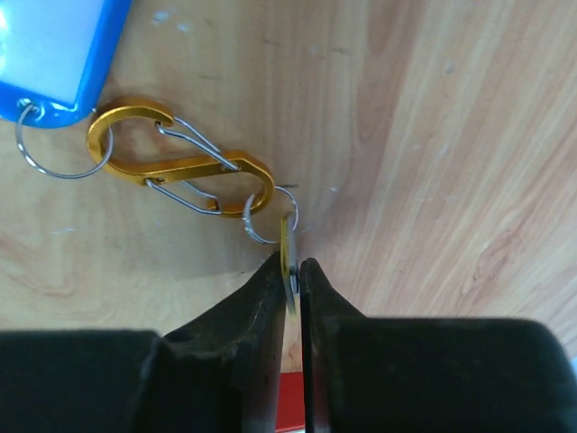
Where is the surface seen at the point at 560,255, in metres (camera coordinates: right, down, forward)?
(0.174, 0.025, 0.237)

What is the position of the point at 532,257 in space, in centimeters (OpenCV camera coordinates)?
(14.7, 2.5, 22.5)

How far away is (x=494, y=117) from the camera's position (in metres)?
0.13

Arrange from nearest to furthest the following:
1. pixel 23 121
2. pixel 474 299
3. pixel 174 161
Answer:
pixel 23 121 < pixel 174 161 < pixel 474 299

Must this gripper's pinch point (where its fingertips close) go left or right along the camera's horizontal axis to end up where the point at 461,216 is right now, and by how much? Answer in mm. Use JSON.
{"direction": "right", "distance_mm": 74}

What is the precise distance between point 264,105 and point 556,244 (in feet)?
0.69

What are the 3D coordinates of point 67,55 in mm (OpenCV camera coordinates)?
(-43, -31, 77)

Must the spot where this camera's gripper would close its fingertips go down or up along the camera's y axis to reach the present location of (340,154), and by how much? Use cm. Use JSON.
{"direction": "up", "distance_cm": 3.6}

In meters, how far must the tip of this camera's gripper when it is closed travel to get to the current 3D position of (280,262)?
0.02

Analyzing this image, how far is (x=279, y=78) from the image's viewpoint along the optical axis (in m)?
0.09

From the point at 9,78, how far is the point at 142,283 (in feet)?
0.26

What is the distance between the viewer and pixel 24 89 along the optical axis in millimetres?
79

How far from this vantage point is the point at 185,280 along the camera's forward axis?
14.3 centimetres

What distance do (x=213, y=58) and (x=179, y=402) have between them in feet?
0.23

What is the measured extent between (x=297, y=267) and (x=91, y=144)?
0.08 meters

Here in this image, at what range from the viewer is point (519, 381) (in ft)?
0.10

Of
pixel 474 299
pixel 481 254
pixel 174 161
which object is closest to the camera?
pixel 174 161

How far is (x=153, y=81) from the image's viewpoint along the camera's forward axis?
87 mm

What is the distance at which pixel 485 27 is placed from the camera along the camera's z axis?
100 mm

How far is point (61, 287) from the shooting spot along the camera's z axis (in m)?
0.13

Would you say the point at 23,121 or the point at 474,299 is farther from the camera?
the point at 474,299

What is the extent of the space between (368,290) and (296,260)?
0.06 metres

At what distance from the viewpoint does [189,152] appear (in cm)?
10.3

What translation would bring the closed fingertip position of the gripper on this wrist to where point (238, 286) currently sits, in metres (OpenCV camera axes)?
(-0.021, 0.011, 0.006)

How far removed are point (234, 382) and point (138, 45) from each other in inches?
2.68

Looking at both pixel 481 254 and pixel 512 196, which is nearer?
pixel 512 196

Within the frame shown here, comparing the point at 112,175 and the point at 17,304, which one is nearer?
the point at 112,175
